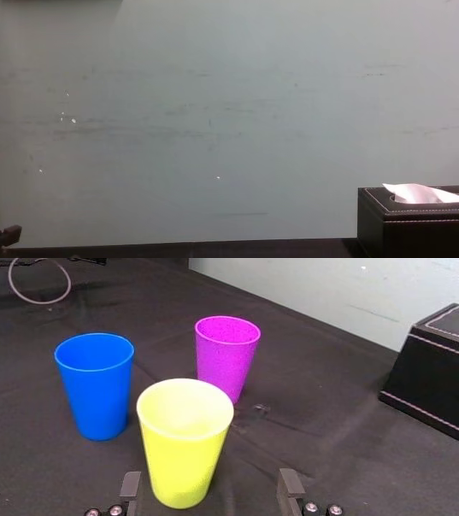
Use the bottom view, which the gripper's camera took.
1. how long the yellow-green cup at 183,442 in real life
about 0.093 m
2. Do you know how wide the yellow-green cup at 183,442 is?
about 0.056 m
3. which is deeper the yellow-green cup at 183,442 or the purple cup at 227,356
the purple cup
